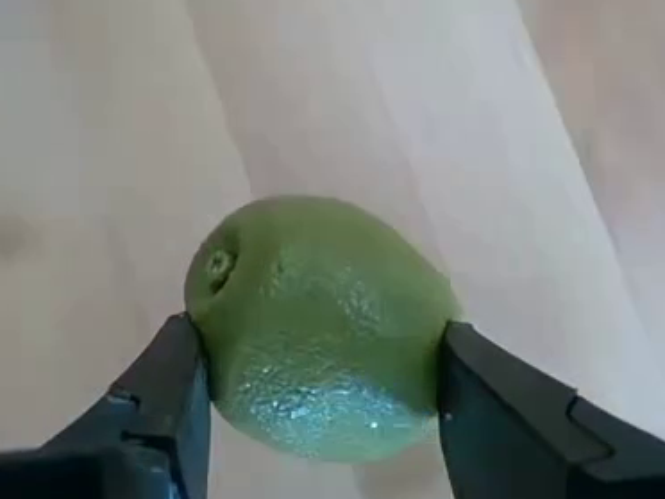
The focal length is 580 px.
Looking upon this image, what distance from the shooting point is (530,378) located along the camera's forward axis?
81 millimetres

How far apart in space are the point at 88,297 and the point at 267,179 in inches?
2.71

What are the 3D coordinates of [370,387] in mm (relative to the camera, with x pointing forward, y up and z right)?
(90, -21, 6)

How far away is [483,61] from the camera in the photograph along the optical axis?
0.550ft

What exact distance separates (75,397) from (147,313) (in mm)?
37

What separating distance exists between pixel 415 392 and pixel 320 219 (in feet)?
0.104

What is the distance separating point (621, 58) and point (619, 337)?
7.6 centimetres

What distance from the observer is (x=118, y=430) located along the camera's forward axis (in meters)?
0.062

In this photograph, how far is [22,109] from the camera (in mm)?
181

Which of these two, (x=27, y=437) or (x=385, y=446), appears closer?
(x=385, y=446)

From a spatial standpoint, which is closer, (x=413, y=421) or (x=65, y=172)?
(x=413, y=421)

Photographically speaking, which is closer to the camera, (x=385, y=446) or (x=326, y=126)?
(x=385, y=446)

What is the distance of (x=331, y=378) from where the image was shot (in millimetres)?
88

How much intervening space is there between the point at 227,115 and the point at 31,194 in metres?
0.070

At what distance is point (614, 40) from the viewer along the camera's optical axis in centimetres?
16.4

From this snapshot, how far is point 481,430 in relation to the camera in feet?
0.268

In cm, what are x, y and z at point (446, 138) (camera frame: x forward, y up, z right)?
(16.8, 3.2, 3.2)

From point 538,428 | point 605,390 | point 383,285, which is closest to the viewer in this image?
point 538,428

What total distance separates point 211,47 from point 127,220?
0.060m

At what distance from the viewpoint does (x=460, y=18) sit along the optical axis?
0.168m

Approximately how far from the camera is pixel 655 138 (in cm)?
16.3

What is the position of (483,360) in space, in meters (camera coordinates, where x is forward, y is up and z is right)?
(0.087, -0.016, 0.022)

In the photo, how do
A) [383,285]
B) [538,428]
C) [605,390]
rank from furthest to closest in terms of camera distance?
[605,390], [383,285], [538,428]
